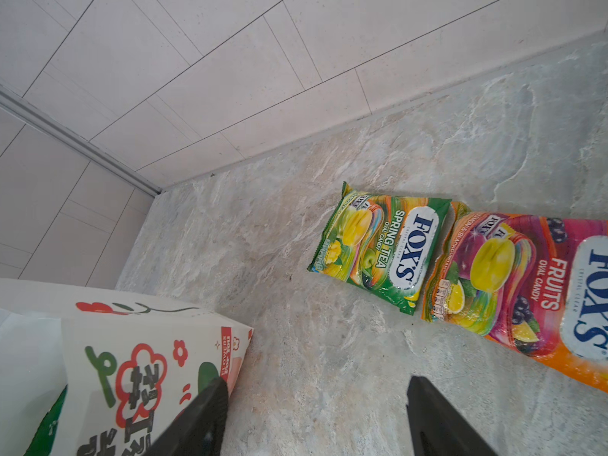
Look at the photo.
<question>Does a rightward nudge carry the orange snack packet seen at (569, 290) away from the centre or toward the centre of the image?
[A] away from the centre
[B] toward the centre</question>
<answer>A</answer>
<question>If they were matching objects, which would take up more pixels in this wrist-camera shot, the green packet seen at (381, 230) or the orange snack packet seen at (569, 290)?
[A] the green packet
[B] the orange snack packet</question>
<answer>B</answer>
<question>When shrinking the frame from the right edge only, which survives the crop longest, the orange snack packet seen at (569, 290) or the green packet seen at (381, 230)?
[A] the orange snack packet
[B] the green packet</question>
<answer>B</answer>
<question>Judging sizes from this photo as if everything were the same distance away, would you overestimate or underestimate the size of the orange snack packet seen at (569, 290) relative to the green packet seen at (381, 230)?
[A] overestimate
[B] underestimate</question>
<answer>A</answer>
